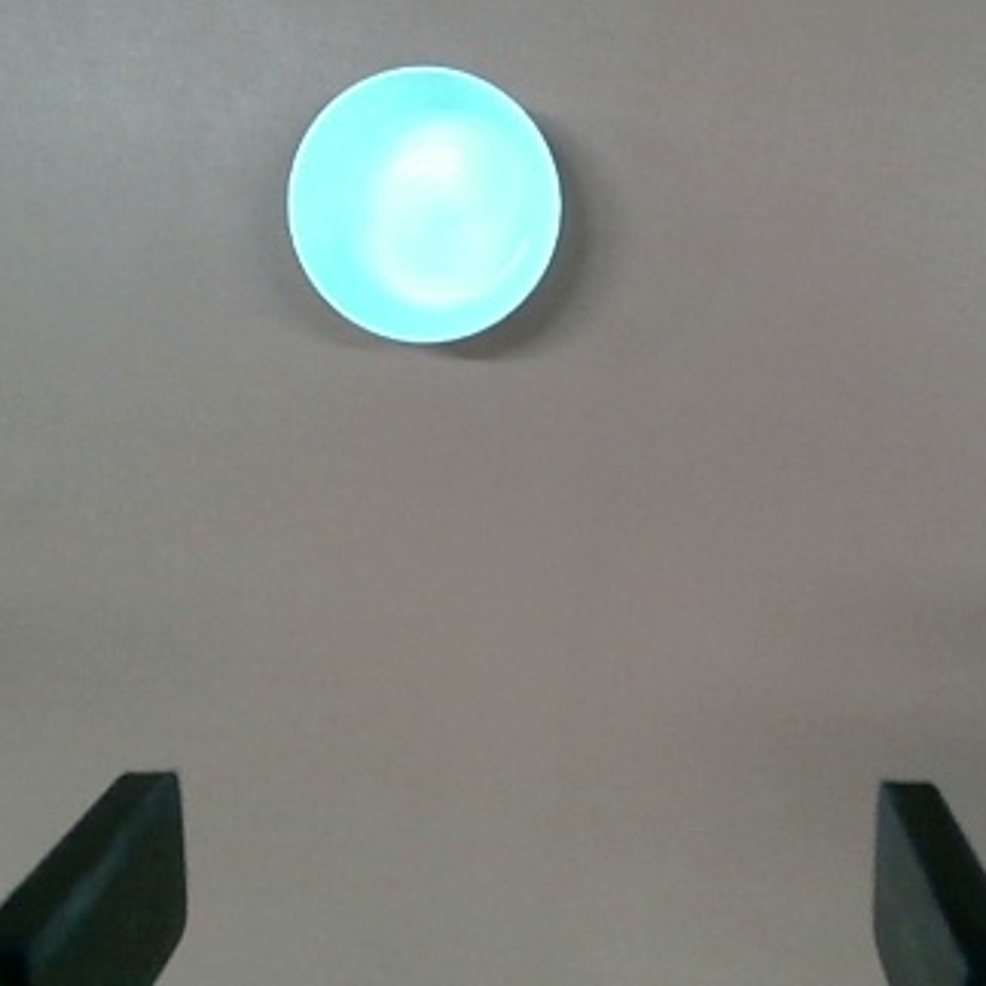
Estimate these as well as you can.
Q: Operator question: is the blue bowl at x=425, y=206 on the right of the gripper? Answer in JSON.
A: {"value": false}
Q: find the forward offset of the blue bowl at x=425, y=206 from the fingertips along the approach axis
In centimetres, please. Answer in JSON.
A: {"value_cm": 41.0}
